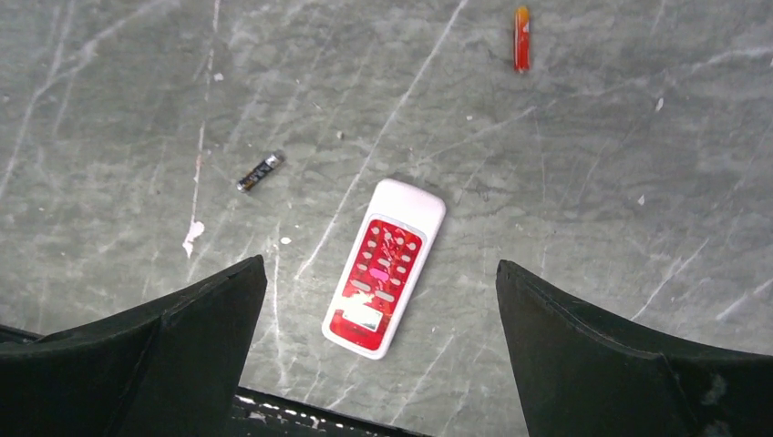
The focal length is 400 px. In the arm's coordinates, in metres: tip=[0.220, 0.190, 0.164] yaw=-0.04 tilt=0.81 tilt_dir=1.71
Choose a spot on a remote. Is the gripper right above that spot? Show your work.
Remote: at (407, 211)
Going straight down, the gripper lands at: (422, 228)
Gap right in the image ≈ -0.011 m
Gap up in the image ≈ 0.012 m
Image right, in the arm's axes = (cos(yaw), sin(yaw)) = (cos(-0.04), sin(-0.04)) = (0.999, -0.040)
Image up, in the arm's axes = (-sin(yaw), cos(yaw)) = (0.040, 0.999)
Move = gap right × image right + gap up × image up = -0.011 × (0.999, -0.040) + 0.012 × (0.040, 0.999) = (-0.011, 0.012) m
New position = tip + move = (0.220, 0.190) + (-0.011, 0.012) = (0.209, 0.202) m
Length of the move = √((-0.011)² + 0.012²) = 0.016 m
Lined up (within 0.02 m)? 0.016 < 0.02, so yes
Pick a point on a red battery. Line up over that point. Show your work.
Red battery: at (516, 38)
Going straight down, the gripper lands at: (422, 228)
Gap right in the image ≈ 0.063 m
Gap up in the image ≈ 0.133 m
Image right, in the arm's axes = (cos(yaw), sin(yaw)) = (cos(-0.04), sin(-0.04)) = (0.999, -0.040)
Image up, in the arm's axes = (-sin(yaw), cos(yaw)) = (0.040, 0.999)
Move = gap right × image right + gap up × image up = 0.063 × (0.999, -0.040) + 0.133 × (0.040, 0.999) = (0.068, 0.130) m
New position = tip + move = (0.220, 0.190) + (0.068, 0.130) = (0.288, 0.320) m
Length of the move = √(0.068² + 0.130²) = 0.147 m
Lined up before the move (within 0.02 m)? 0.147 ≥ 0.02, so no
